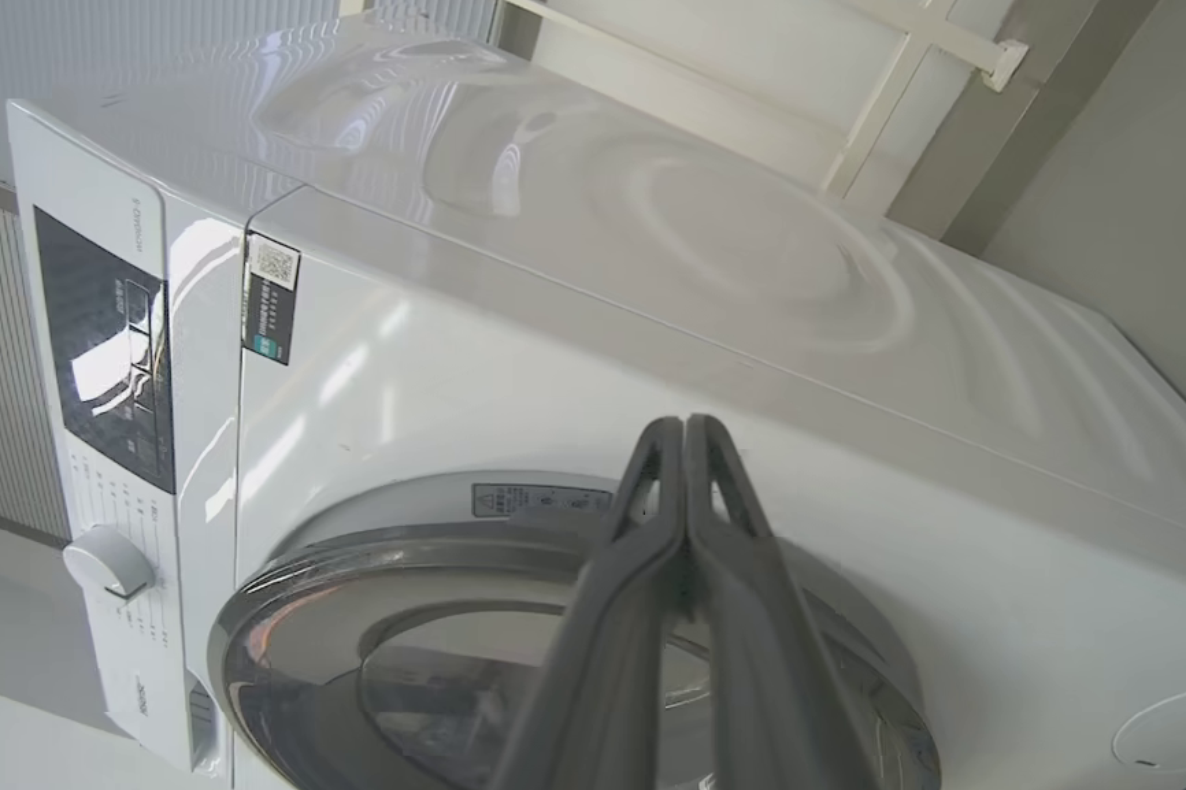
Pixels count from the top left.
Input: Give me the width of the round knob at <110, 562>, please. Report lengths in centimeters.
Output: That'd be about 5.4 centimeters.
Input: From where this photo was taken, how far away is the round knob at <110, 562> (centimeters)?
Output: 42.3 centimeters, roughly.
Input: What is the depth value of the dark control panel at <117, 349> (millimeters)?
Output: It's roughly 340 millimeters from the lens.
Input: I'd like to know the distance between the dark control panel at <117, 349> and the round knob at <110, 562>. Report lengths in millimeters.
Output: 179 millimeters or so.
